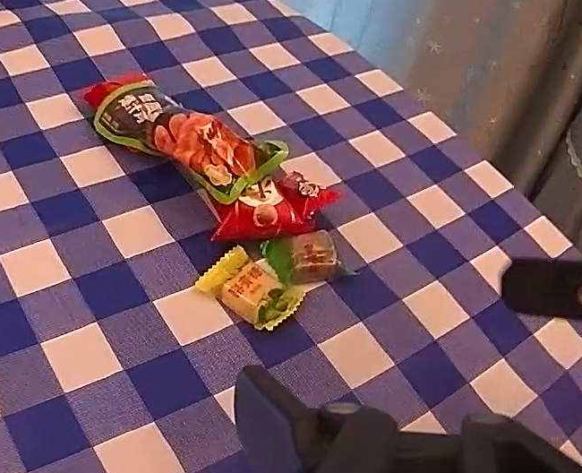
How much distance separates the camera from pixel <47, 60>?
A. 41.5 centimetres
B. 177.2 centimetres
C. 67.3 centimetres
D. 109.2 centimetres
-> A
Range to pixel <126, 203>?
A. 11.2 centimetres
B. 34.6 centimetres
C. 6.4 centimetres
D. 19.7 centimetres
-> B
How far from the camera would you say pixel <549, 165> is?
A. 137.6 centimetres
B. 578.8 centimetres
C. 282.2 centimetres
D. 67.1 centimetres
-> A
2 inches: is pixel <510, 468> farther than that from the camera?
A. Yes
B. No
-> A
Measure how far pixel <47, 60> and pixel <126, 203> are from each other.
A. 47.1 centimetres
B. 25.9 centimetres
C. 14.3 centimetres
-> C
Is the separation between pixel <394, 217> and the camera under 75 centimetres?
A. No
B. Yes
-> B
